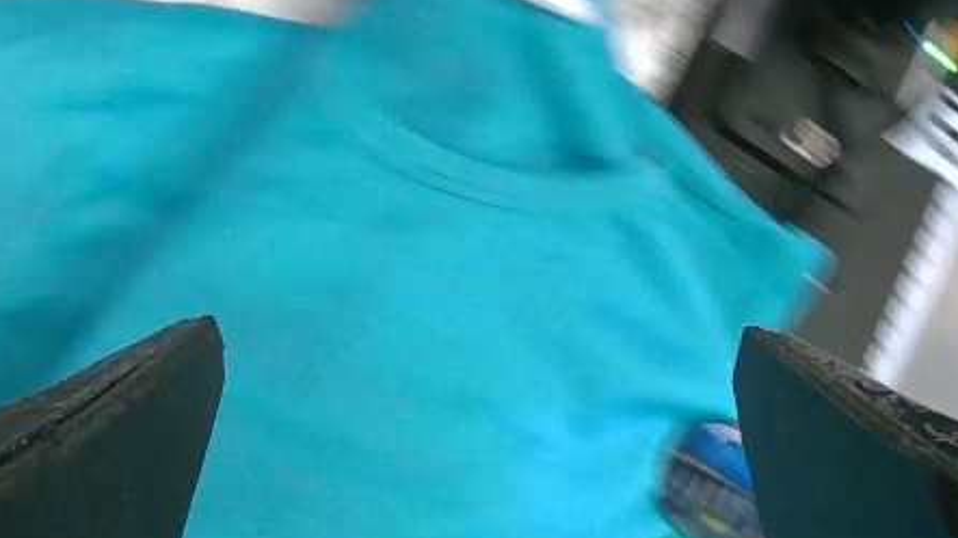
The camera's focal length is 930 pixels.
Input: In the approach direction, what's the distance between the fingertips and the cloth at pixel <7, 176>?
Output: around 12.4cm
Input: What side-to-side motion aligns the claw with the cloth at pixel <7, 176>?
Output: 15.2cm left
